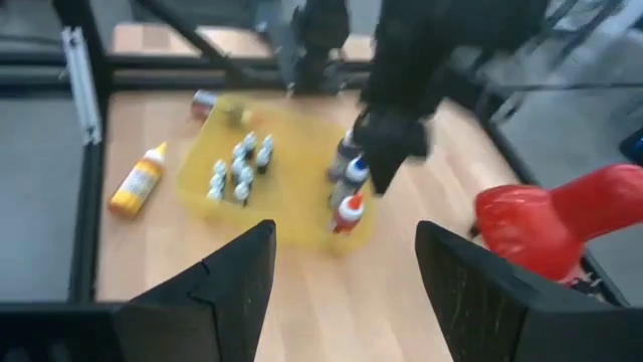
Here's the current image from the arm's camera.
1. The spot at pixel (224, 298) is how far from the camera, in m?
0.059 meters
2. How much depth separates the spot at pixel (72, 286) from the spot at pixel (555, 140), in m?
1.907 meters
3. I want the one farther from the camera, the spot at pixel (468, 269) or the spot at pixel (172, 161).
the spot at pixel (172, 161)
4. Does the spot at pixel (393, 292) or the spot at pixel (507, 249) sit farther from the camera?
the spot at pixel (393, 292)
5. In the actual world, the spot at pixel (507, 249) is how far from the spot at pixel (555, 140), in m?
2.456 meters
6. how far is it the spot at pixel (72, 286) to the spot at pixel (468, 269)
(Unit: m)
0.429 meters
